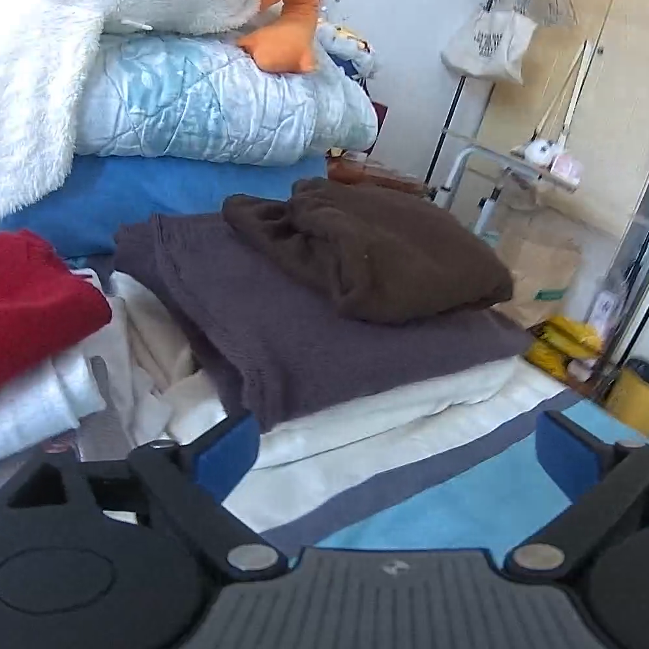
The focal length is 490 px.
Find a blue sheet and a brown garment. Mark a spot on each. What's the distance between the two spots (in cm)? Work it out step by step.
Blue sheet: pixel (111, 192), depth ~ 43.6 cm
Brown garment: pixel (383, 254), depth ~ 32.7 cm
Difference across the image ~ 29.9 cm
Depth difference = 43.6 - 32.7 = 10.9 cm
Total distance = sqrt(difference across the image**2 + depth difference**2) = sqrt(29.9**2 + 10.9**2) = 31.8 cm
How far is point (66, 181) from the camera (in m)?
0.39
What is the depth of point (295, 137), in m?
0.52
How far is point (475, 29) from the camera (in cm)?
157.0
